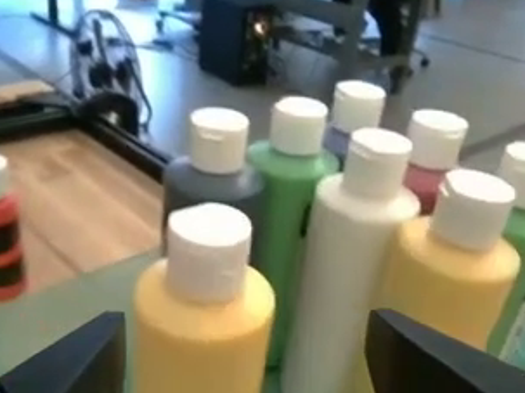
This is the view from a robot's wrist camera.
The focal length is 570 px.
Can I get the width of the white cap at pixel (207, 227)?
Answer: Looks like 0.026 m.
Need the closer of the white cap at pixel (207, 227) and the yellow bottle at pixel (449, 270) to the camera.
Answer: Should be the white cap.
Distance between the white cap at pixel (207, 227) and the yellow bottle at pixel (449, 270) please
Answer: Approximately 0.105 m.
